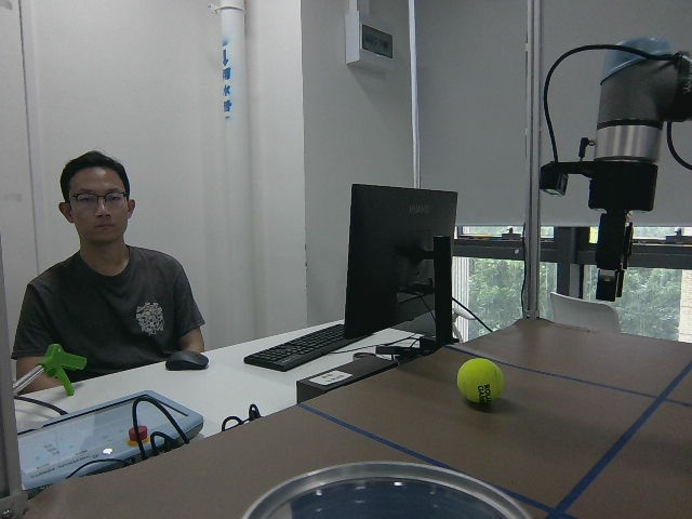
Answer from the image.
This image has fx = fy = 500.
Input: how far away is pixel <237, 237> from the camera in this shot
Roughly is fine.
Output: I'd say 2.6 metres.
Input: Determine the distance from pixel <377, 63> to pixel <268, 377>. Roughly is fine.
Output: They're about 2.0 metres apart.
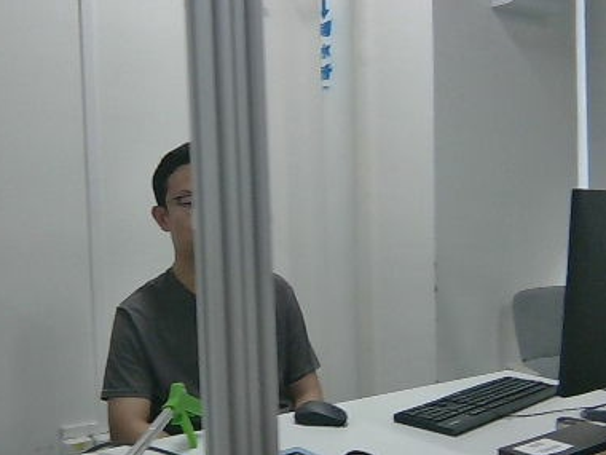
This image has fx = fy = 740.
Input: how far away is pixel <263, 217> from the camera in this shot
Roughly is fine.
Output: I'd say 0.6 metres.
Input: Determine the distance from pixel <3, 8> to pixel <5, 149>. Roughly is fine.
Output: They're about 0.4 metres apart.
